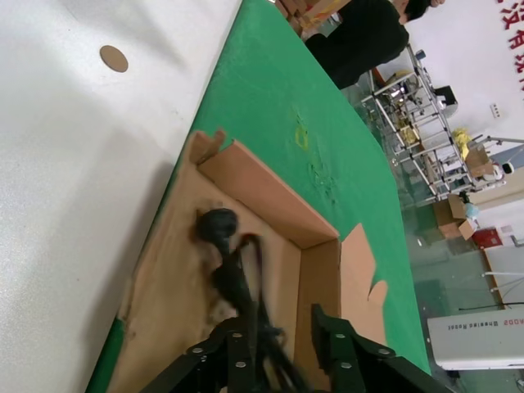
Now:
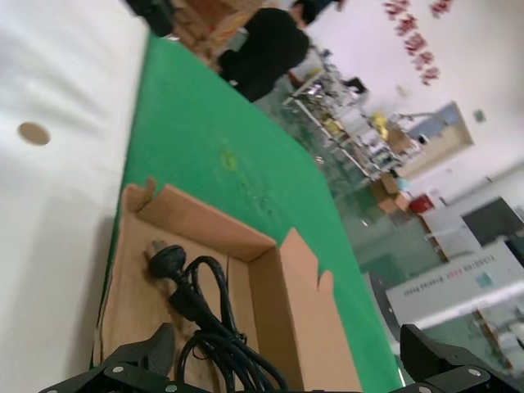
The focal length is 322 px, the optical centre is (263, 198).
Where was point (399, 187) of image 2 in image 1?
[468, 214]
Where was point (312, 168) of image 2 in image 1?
[385, 168]
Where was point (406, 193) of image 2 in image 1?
[473, 222]
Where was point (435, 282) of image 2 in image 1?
[487, 325]
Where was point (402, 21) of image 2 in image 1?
[518, 32]
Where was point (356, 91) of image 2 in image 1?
[443, 101]
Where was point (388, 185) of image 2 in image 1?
[455, 209]
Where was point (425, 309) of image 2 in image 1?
[468, 351]
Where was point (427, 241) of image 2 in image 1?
[484, 278]
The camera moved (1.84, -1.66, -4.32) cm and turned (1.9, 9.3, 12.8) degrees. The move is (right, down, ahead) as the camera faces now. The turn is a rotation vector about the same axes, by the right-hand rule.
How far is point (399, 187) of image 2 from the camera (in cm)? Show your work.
In image 1: (468, 214)
Lens distortion: small
With the camera's turn undone = (468, 214) rotated by (-1.9, -9.3, -12.8) degrees = (401, 186)
Parallax in x = 401 − 399 = 2 px, too small to triangulate
Depth by eye ≈ 523.3 cm
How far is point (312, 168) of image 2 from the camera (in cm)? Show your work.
In image 1: (385, 168)
Lens distortion: small
With the camera's turn undone = (385, 168) rotated by (-1.9, -9.3, -12.8) degrees = (320, 160)
Parallax in x = 320 − 312 = 8 px, too small to triangulate
Depth by eye ≈ 90.3 cm
